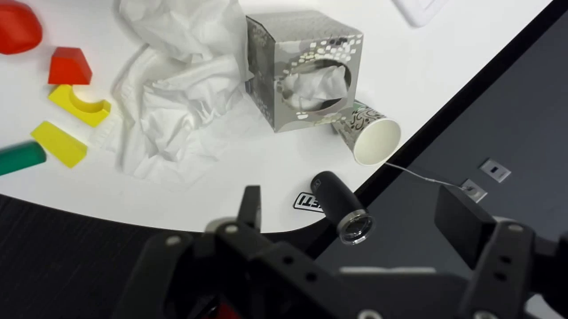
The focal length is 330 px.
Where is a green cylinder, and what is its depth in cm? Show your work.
Position in the image: (24, 155)
Opposite edges: (17, 145), (24, 168)
Span in the image = sqrt((24 - 17)^2 + (168 - 145)^2) = 24 px
Actual span: about 3.0 cm
Depth = focal length * actual span / span in the image = 330 * 3.0 / 24 = 41.2 cm
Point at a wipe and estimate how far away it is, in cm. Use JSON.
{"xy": [316, 87], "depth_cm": 36.4}
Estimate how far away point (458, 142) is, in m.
1.763
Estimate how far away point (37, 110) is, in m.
0.410
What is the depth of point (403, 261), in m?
1.779
